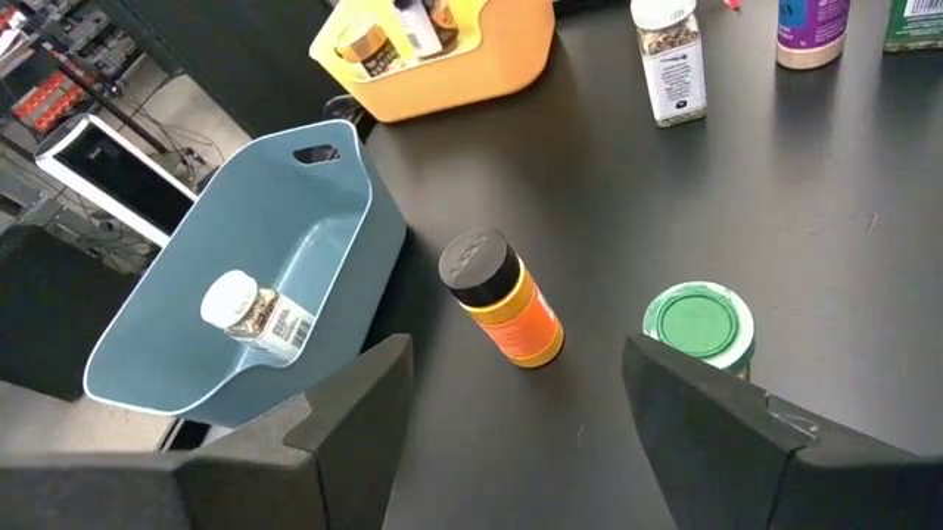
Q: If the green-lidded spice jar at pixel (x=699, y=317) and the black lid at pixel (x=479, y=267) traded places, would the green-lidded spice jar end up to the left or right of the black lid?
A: left
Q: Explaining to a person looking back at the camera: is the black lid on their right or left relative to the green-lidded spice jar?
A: right
